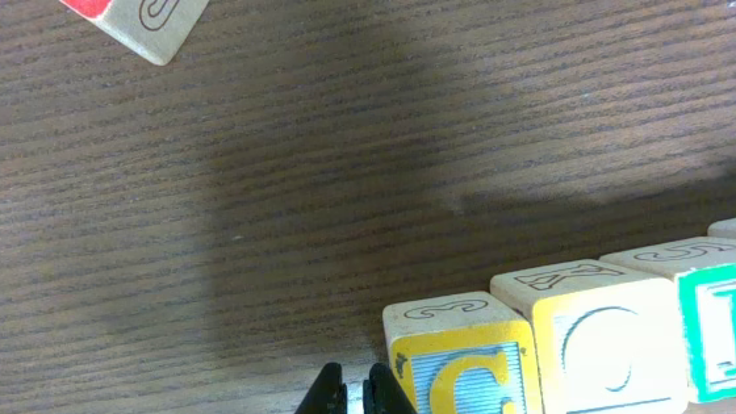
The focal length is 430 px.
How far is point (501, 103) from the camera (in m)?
0.113
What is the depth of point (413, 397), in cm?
8.5
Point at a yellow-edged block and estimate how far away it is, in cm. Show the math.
Location: (460, 347)
Opposite edges: (400, 383), (536, 363)
Size in pixels = sqrt((536 - 400)^2 + (383 - 363)^2) = 137 px
Real size ≈ 2.7 cm
Depth = focal length * real size / size in pixels = 430 * 2.7 / 137 = 8.5 cm
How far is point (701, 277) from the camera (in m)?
0.086
